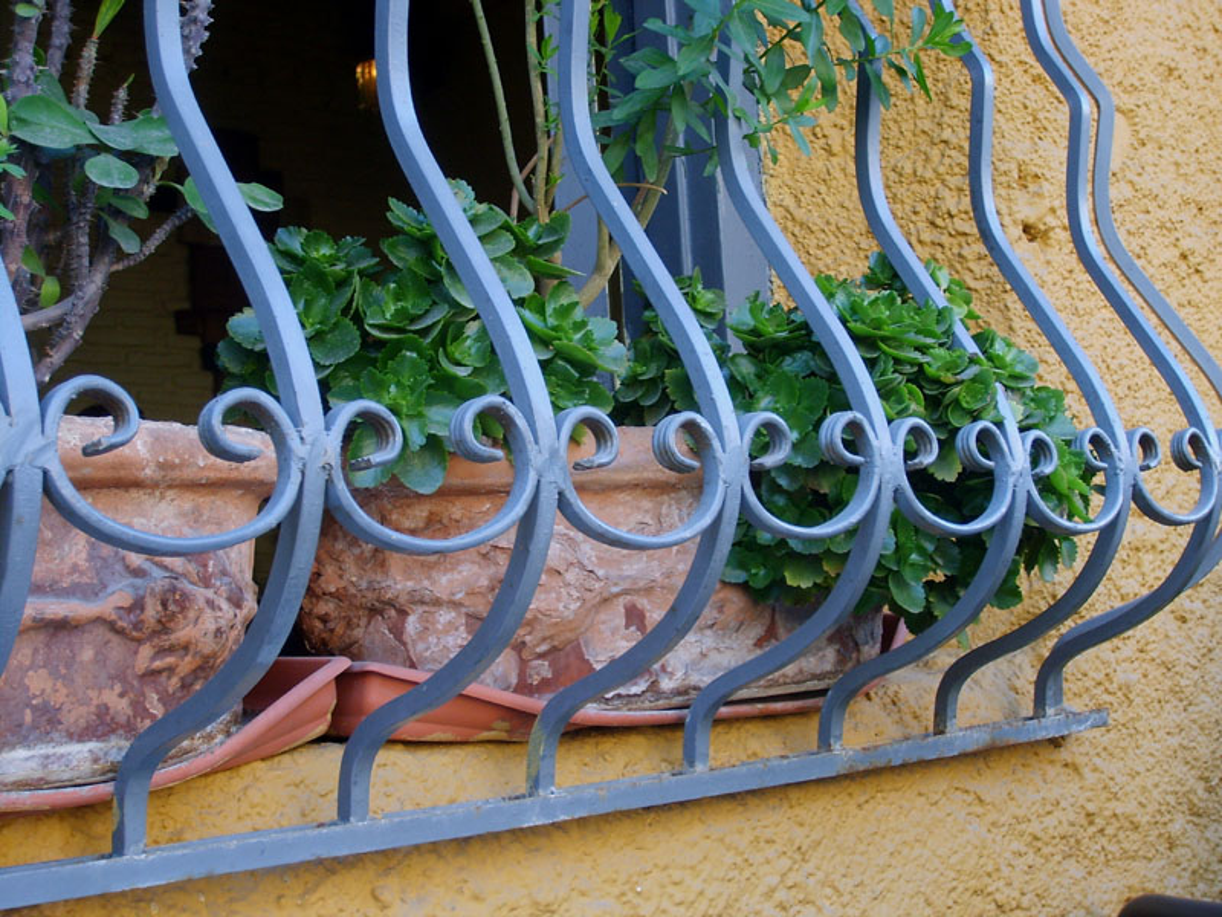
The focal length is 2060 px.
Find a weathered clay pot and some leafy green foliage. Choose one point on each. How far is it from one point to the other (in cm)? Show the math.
Weathered clay pot: pixel (564, 598), depth ≈ 146.8 cm
Leafy green foliage: pixel (906, 393), depth ≈ 154.8 cm
Offset in the image plane ≈ 29.6 cm
Depth offset = 154.8 - 146.8 = 8.0 cm
Total distance = √(offset in the image plane² + depth offset²) = √(29.6² + 8.0²) = 30.7 cm
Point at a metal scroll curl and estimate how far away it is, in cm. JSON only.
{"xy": [210, 440], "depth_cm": 113.5}
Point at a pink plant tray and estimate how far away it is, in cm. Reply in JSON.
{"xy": [497, 708], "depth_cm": 142.3}
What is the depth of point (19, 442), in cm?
110.8
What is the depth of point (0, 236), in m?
1.41
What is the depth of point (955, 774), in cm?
174.0
